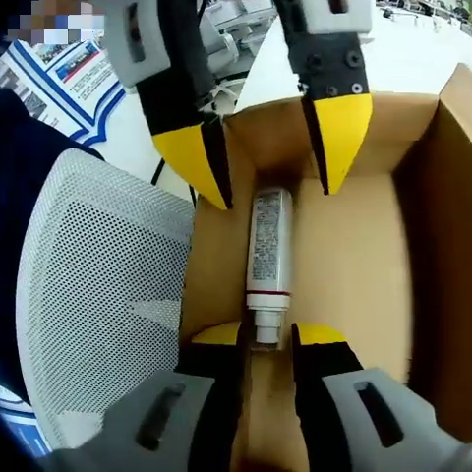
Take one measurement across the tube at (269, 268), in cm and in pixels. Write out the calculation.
Actual size ≈ 3.0 cm
Endpoints: (247, 268), (291, 268)
Size in the image = 291 − 247 = 44 px
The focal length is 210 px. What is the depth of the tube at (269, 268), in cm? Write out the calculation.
Distance from the camera = focal length × actual size / size in the image = 210 × 3.0 / 44 = 14.3 cm
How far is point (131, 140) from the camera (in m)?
1.170
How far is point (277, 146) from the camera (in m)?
0.145
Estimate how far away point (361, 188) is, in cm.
16.6
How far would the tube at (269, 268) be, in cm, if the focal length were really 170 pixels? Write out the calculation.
Distance from the camera = focal length × actual size / size in the image = 170 × 3.0 / 44 = 11.6 cm
